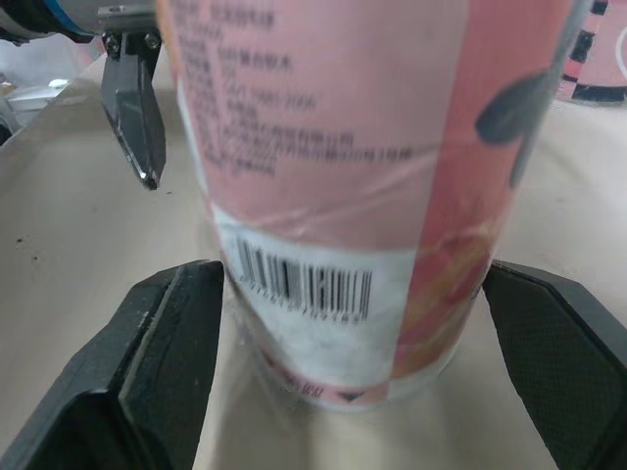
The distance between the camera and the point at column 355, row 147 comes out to 0.05 meters.
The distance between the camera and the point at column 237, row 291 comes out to 0.08 meters.
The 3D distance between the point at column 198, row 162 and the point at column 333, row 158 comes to 0.03 meters.
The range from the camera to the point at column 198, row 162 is 0.07 meters.
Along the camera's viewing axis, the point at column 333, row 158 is 0.05 meters out.
